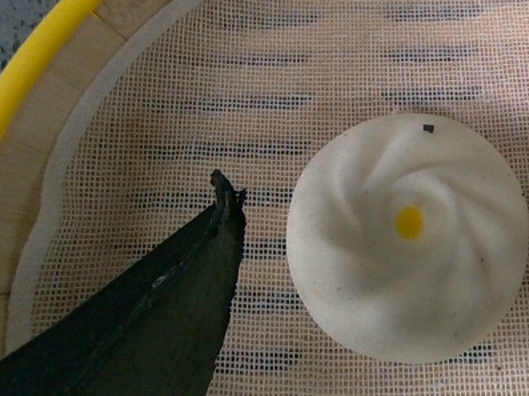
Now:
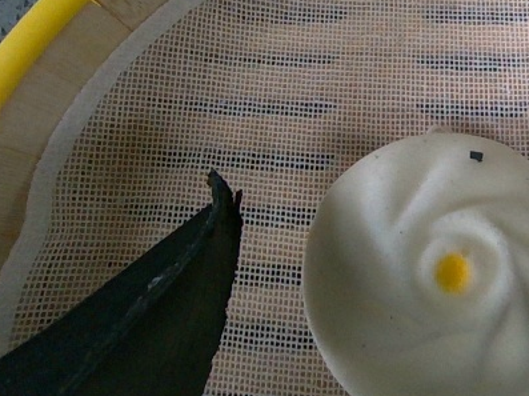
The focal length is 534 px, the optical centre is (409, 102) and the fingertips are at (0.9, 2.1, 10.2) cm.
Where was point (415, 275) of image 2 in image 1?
[378, 226]
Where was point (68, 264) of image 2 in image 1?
[78, 248]
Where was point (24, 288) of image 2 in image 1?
[41, 269]
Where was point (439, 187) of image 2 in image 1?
[397, 154]
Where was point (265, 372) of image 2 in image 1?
[258, 331]
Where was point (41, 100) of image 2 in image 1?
[51, 102]
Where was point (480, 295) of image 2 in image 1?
[433, 239]
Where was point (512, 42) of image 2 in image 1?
[463, 34]
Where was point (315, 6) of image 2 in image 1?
[288, 11]
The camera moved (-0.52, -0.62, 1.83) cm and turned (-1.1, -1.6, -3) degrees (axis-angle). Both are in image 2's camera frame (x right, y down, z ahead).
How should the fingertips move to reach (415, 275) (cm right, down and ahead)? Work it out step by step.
In image 1: (378, 226)
Lens distortion: small
Without the rotation = (378, 226) rotated by (1.1, 1.6, 3) degrees = (387, 214)
Shift in y = 214 - 275 = -61 px
Pixels from centre = 214 - 102 = 112 px
Depth = (focal length · move down - pixels from centre · move ahead) / shift = (534 · (-0.62) - 112 · 1.83) / (-61) = (-331.08 - 204.96) / (-61) = -536.04 / (-61) = 8.8 cm
Right of the camera = (x - centre x) · depth / focal length = (415 - 409) · 8.8 / 534 = 0.1 cm
Down from the camera = (y - centre y) · depth / focal length = (275 - 102) · 8.8 / 534 = 2.9 cm
Offset = (right, down, depth) - fingertips = (0.1, 2.9, 8.8) - (0.9, 2.1, 10.2) = (-0.8, 0.8, -1.4) cm
Is that point where the fingertips would close? yes
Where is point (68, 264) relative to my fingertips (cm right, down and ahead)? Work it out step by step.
In image 1: (78, 248)
Lens distortion: small
Without the rotation = (78, 248) rotated by (1.1, 1.6, 3) degrees = (93, 218)
Shift in y = 218 - 264 = -46 px
Pixels from centre = 218 - 102 = 116 px
Depth = (focal length · move down - pixels from centre · move ahead) / shift = (534 · (-0.62) - 116 · 1.83) / (-46) = (-331.08 - 212.28) / (-46) = -543.36 / (-46) = 11.8 cm
Right of the camera = (x - centre x) · depth / focal length = (68 - 409) · 11.8 / 534 = -7.5 cm
Down from the camera = (y - centre y) · depth / focal length = (264 - 102) · 11.8 / 534 = 3.6 cm
Offset = (right, down, depth) - fingertips = (-7.5, 3.6, 11.8) - (0.9, 2.1, 10.2) = (-8.4, 1.5, 1.6) cm
Is that point where the fingertips would close? no
